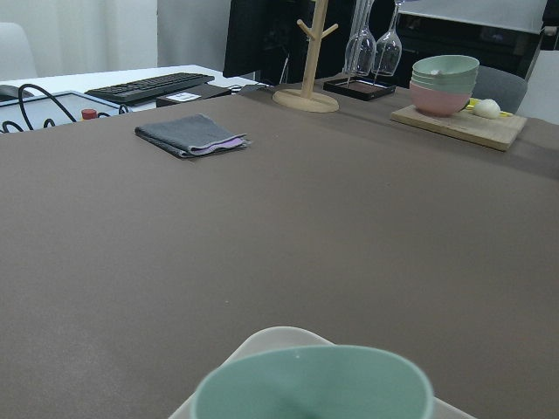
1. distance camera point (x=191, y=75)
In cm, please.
132cm.
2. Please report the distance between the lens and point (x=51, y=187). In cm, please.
43cm.
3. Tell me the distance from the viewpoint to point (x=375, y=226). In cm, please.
44cm.
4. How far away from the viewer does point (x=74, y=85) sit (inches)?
44in.
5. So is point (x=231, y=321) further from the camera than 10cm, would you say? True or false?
True.
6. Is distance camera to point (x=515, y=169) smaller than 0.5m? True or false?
False.
